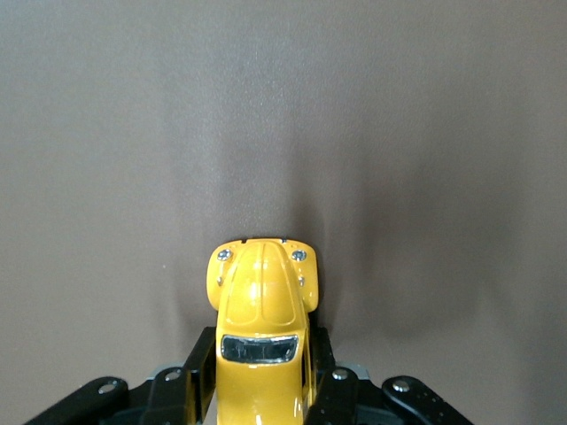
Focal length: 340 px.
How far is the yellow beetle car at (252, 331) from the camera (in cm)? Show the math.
Real size ≈ 3.6 cm
Endpoints: (216, 331), (308, 331)
Size in the image = 308 - 216 = 92 px
Depth = focal length × real size / size in the image = 340 × 3.6 / 92 = 13.3 cm
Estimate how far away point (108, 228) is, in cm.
15.8
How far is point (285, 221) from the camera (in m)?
0.151
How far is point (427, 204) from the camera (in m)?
0.146
